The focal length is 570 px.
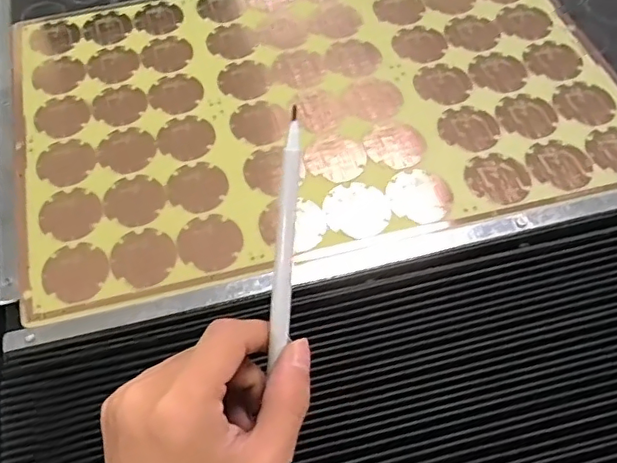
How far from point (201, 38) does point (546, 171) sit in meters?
0.30

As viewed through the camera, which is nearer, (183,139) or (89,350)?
(89,350)

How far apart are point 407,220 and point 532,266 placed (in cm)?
8.4

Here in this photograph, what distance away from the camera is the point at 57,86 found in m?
0.45

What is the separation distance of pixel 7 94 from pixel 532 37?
0.44 meters

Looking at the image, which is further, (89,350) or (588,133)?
(588,133)

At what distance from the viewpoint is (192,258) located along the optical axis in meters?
0.38

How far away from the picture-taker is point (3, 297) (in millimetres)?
358

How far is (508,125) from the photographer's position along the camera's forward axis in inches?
17.83

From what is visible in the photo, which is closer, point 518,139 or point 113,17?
point 518,139

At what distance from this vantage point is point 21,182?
0.40m

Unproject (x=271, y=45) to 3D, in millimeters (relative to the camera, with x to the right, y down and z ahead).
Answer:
(-34, -163, 495)

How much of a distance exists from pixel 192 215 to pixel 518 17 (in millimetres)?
330

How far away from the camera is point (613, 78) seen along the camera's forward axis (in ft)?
1.56

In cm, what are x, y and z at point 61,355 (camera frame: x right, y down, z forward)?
(-15.7, 7.9, 34.4)

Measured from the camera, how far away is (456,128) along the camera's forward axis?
0.45 m

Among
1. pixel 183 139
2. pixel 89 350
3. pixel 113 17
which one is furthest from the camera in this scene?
pixel 113 17

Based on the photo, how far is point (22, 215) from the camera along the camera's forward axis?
1.276 feet

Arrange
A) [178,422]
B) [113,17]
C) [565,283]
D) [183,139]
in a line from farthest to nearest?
[113,17], [183,139], [565,283], [178,422]

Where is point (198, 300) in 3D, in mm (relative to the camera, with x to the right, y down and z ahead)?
(-73, 45, 366)

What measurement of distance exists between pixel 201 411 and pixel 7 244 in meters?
0.23

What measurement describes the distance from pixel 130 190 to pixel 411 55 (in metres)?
0.26

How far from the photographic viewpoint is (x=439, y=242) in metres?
0.40
